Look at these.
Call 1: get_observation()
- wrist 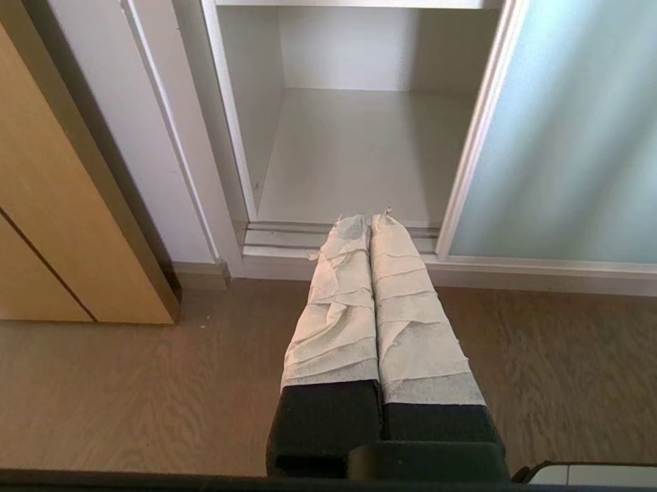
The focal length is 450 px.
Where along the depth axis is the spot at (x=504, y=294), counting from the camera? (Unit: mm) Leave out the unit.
882
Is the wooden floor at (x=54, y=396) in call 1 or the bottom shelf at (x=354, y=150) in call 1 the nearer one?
wooden floor
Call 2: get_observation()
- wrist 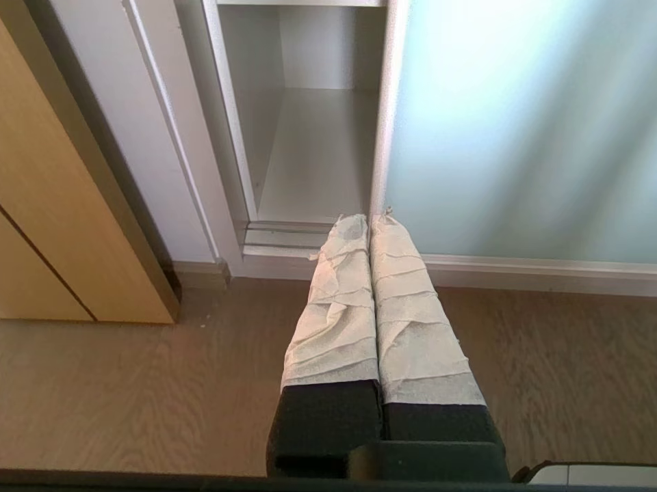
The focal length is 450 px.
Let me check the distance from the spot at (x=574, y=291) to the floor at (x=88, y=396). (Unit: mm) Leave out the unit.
914
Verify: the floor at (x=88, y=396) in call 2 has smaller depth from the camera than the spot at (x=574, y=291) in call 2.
Yes
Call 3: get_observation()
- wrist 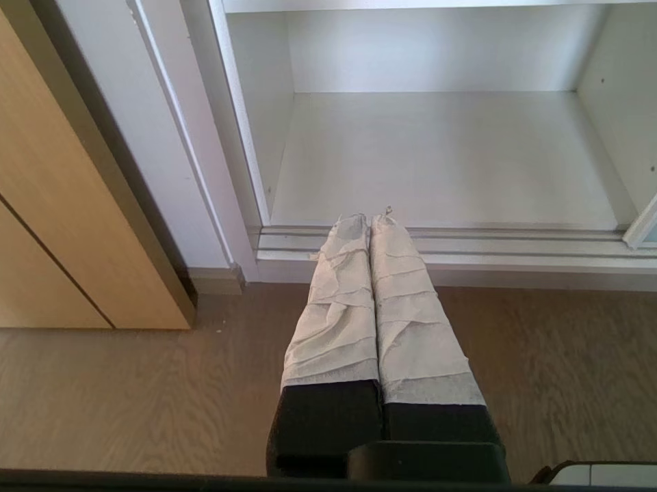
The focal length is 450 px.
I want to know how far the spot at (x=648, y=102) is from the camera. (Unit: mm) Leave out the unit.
845
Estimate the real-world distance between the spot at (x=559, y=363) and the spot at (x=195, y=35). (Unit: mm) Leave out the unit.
765
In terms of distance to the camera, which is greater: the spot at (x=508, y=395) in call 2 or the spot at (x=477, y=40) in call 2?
spot at (x=508, y=395) in call 2
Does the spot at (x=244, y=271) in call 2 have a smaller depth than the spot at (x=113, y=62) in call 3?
No
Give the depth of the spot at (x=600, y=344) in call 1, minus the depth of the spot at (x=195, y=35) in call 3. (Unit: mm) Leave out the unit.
306
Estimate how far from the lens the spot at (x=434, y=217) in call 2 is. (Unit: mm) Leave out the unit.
770
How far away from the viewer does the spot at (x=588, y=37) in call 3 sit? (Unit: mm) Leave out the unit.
1066
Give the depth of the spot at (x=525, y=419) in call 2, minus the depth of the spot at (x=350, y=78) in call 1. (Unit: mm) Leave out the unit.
-440
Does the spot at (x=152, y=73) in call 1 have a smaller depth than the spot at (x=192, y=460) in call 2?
Yes
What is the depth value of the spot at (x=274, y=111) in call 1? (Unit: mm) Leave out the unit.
1046
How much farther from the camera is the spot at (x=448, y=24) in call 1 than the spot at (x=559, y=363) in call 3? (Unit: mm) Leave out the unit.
268
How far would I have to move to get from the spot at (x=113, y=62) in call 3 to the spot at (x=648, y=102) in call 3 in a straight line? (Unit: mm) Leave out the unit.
914
